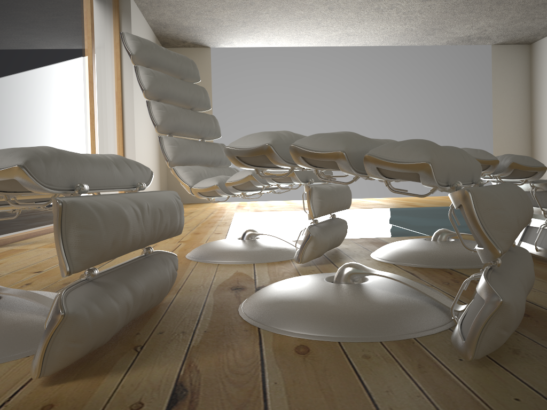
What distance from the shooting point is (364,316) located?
98cm

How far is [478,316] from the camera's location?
779 mm

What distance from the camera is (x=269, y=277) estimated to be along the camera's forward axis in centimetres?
157

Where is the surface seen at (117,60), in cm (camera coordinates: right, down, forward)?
(-173, -145, 527)

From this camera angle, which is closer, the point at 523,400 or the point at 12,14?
the point at 523,400

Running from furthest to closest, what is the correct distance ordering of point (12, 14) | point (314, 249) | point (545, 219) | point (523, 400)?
point (545, 219) → point (12, 14) → point (314, 249) → point (523, 400)

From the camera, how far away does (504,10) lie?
6.14 metres

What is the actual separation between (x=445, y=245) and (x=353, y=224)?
5.05 ft

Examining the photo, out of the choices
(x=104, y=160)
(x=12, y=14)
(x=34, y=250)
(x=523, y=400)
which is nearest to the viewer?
(x=523, y=400)

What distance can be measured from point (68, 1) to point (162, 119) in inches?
99.0

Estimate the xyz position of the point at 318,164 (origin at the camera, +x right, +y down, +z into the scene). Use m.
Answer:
(0.09, -0.05, 0.96)

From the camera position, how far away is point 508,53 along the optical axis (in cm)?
774

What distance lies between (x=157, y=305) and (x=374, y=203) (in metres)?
5.10

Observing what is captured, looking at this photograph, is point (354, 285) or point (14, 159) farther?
point (354, 285)

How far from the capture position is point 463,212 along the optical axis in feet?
2.65

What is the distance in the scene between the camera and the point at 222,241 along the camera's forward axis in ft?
6.82

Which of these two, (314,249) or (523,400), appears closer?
(523,400)

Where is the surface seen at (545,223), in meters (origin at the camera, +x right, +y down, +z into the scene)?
(1.00, 0.12, 1.74)

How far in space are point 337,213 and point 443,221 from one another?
126cm

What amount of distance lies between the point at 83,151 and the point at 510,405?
399 cm

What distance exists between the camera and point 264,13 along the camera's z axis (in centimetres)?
599

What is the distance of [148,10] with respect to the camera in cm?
581

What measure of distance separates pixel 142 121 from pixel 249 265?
4.38 metres
